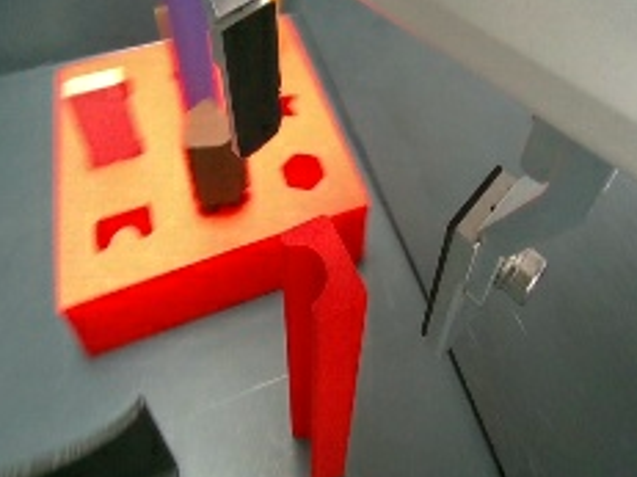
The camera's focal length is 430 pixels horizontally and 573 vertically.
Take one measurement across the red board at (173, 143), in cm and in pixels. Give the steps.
Real size ≈ 23.2 cm
Opposite edges: (140, 49), (231, 303)
Size in pixels = √((231 − 140)² + (303 − 49)²) = 270 px
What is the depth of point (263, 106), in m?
0.163
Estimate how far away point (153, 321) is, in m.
0.328
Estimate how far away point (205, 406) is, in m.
0.311
